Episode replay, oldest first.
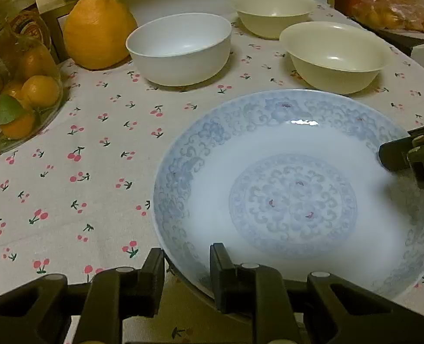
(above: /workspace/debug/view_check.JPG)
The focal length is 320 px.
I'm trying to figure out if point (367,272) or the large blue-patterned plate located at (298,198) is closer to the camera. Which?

point (367,272)

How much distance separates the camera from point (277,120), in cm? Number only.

23.3

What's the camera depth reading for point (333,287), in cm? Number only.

8.8

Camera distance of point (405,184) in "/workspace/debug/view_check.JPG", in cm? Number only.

17.9

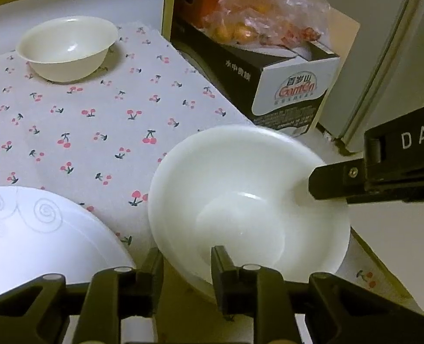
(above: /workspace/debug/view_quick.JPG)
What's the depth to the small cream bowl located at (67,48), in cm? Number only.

33.6

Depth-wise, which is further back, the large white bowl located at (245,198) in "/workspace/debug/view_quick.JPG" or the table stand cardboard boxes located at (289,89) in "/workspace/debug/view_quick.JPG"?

table stand cardboard boxes

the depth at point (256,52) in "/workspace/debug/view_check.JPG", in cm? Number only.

35.9

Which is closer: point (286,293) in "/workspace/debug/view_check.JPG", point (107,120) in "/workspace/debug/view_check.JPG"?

point (286,293) in "/workspace/debug/view_check.JPG"

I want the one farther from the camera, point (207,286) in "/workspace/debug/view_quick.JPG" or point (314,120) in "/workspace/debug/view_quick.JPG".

point (314,120) in "/workspace/debug/view_quick.JPG"

